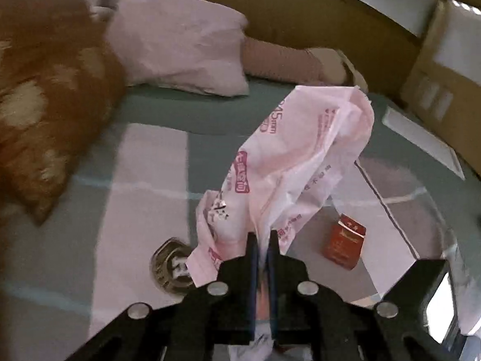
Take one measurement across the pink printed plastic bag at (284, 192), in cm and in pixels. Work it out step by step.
Physical span ≈ 5.6 cm
Opposite edges: (236, 154), (314, 215)
Apparent span = √((314 − 236)² + (215 − 154)²) = 99 px
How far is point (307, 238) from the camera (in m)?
0.398
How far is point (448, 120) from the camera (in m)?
1.245
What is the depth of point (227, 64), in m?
0.745
